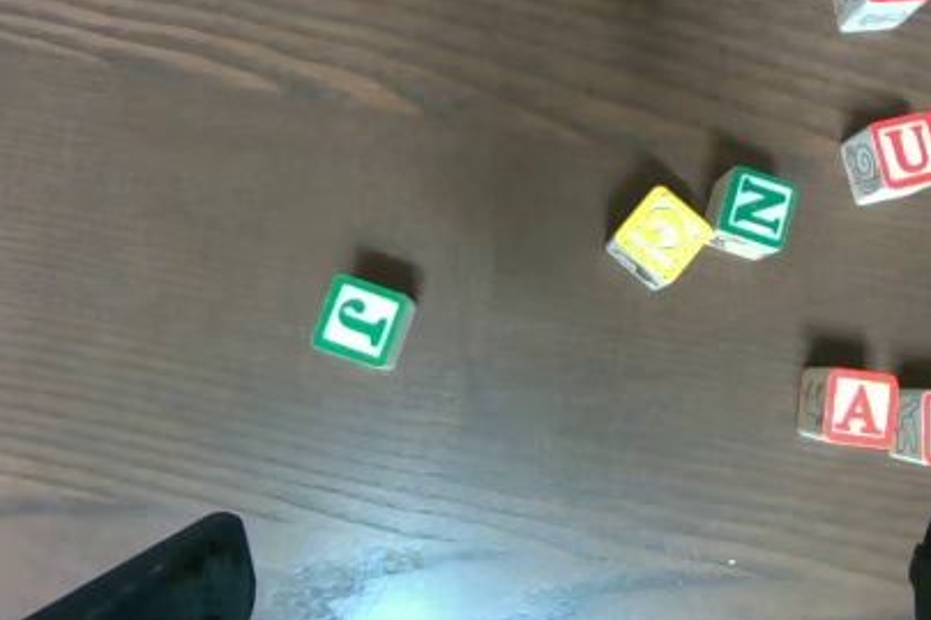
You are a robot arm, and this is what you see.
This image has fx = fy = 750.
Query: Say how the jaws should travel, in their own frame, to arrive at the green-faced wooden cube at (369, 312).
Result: 80 mm left / 62 mm down / 187 mm forward
